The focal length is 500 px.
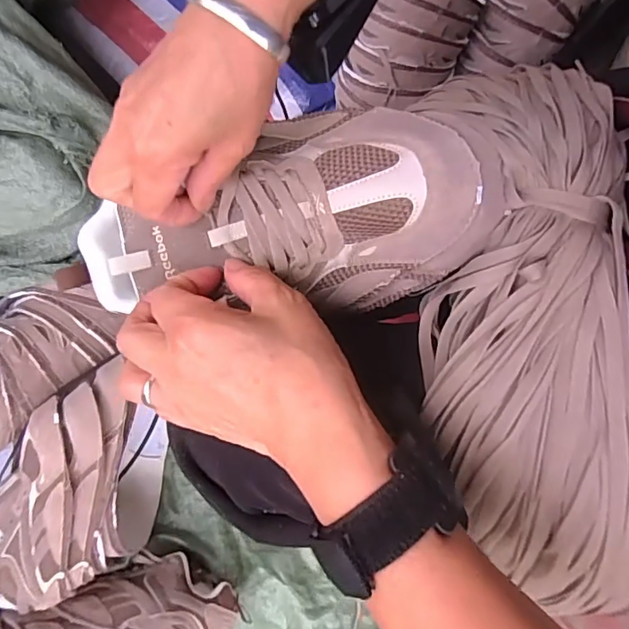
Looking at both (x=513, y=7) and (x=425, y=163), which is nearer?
(x=425, y=163)

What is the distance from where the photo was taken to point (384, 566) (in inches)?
8.19

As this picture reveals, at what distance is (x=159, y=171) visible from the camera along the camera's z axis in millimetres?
223

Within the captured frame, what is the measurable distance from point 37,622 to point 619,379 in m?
0.700

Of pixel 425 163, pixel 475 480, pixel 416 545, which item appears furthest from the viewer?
pixel 475 480

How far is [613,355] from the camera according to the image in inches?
11.34

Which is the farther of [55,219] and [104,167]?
[55,219]

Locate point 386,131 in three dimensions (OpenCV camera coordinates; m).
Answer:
(0.043, -0.110, 0.284)

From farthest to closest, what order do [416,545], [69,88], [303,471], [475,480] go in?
[69,88] → [475,480] → [303,471] → [416,545]

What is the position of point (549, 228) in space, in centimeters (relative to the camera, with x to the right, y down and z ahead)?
(13.2, -5.2, 28.6)

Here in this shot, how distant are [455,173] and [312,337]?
0.126 m

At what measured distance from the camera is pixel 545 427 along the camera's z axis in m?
0.289

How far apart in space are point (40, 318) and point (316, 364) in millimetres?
539

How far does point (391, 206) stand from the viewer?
0.918ft

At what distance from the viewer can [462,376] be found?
29.6 centimetres

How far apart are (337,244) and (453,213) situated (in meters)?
0.070

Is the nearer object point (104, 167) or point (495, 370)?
point (104, 167)

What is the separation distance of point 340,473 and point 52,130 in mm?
580

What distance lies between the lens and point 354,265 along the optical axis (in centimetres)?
31.7

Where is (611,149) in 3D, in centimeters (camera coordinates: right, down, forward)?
(17.4, -10.0, 29.2)

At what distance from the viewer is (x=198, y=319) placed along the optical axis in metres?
0.234

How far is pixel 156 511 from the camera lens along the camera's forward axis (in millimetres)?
735

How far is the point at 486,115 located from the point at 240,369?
21.9 centimetres
